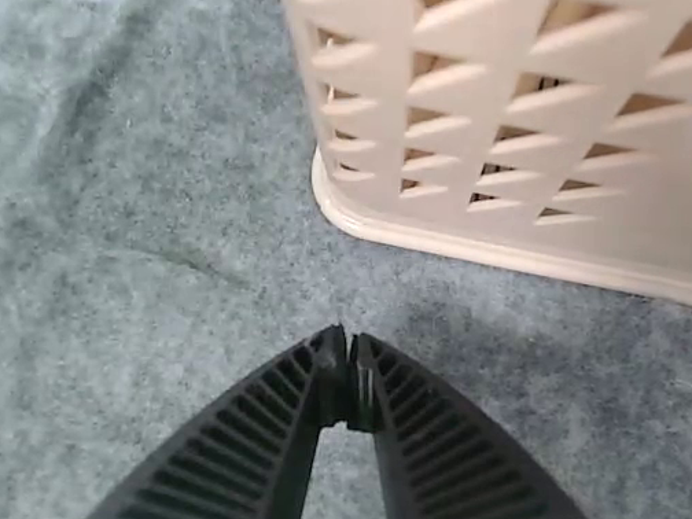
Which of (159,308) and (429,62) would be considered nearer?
(429,62)

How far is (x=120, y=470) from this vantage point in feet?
0.497

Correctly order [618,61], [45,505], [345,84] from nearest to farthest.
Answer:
[618,61], [345,84], [45,505]

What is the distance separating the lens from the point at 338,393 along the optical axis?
4.64 inches

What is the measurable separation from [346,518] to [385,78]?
10.1 centimetres

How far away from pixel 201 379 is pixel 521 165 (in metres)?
0.093

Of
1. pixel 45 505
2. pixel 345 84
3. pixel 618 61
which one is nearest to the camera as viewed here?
pixel 618 61

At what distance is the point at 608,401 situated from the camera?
0.152 m

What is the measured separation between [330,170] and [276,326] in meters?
0.042

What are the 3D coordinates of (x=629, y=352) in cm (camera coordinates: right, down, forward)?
(7.1, 2.3, 15.4)

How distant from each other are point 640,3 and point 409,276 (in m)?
0.102

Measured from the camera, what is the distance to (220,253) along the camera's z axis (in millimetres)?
165

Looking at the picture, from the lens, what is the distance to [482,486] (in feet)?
0.284

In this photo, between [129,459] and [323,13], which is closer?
[323,13]

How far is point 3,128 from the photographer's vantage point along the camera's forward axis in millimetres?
177

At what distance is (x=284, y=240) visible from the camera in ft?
0.544

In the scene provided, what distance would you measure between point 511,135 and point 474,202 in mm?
31

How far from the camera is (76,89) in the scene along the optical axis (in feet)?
0.589

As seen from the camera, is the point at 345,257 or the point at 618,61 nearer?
the point at 618,61

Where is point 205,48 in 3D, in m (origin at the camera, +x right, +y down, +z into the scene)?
(-0.041, -0.061, 0.182)

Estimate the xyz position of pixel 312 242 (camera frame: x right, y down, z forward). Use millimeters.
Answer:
(-9, -5, 165)

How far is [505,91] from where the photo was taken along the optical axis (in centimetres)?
9.0

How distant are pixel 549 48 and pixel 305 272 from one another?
97mm
